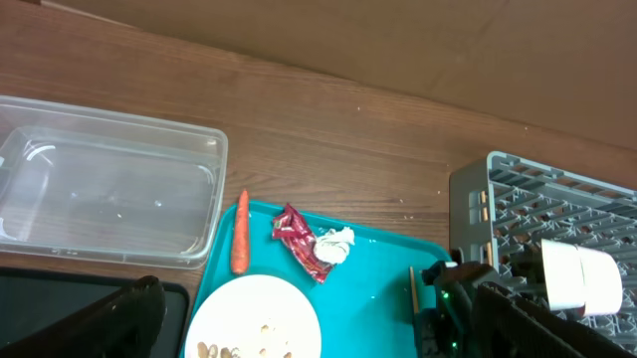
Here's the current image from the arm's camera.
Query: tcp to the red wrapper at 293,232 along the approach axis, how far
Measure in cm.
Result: Depth-wise, along the approach, the red wrapper at 293,232 lies in front of the fingers by 35.1 centimetres.
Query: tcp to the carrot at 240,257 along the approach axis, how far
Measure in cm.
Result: Depth-wise, along the approach, the carrot at 240,257 lies in front of the fingers by 30.9 centimetres.
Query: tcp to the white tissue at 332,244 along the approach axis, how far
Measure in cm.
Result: Depth-wise, along the approach, the white tissue at 332,244 lies in front of the fingers by 34.8 centimetres.
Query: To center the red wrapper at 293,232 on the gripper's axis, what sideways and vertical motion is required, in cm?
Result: To center the red wrapper at 293,232 on the tool axis, the gripper moves 4.2 centimetres left and 22.6 centimetres down.
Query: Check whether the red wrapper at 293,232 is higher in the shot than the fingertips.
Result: Yes.
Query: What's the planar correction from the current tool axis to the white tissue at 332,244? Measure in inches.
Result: To line the gripper up with the white tissue at 332,244 in its own frame, it should move 0.8 inches right and 9.7 inches down.
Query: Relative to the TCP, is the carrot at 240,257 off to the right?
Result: No
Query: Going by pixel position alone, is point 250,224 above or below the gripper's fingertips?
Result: Point 250,224 appears above the gripper's fingertips in the photo.
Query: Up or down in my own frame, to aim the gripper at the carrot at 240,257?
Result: For pointing at the carrot at 240,257, the required vertical shift in gripper coordinates is down.
